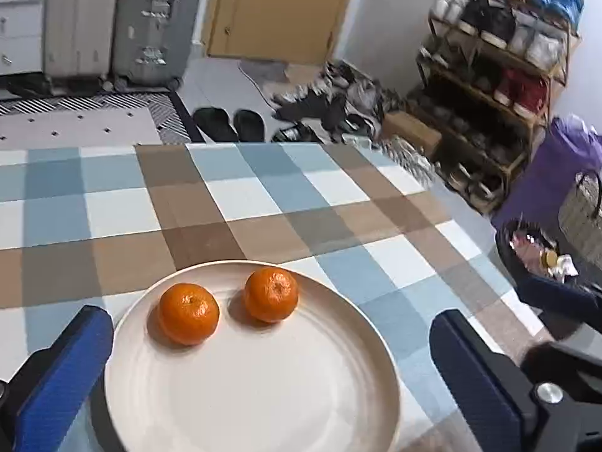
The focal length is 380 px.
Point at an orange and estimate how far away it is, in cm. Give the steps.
Location: (186, 309)
Edges: (172, 285), (203, 340)
Span in pixels = √((203 − 172)² + (340 − 285)²) = 63 px
Real span ≈ 4.1 cm
Depth = focal length × real span / span in pixels = 380 × 4.1 / 63 = 24.7 cm
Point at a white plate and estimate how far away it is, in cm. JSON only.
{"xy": [261, 424], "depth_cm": 21.6}
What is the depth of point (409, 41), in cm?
202.9
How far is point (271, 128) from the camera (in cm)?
159.7
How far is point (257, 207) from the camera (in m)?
0.40
